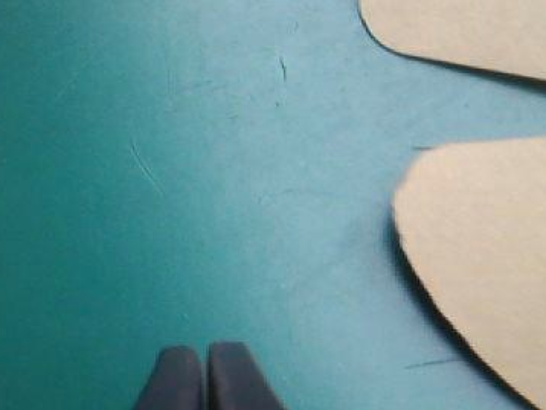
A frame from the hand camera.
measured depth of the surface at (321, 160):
21.8 centimetres.
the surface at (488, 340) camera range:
19.8 centimetres.
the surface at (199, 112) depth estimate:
22.4 centimetres.
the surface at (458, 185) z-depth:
21.0 centimetres.
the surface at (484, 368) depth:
19.9 centimetres.
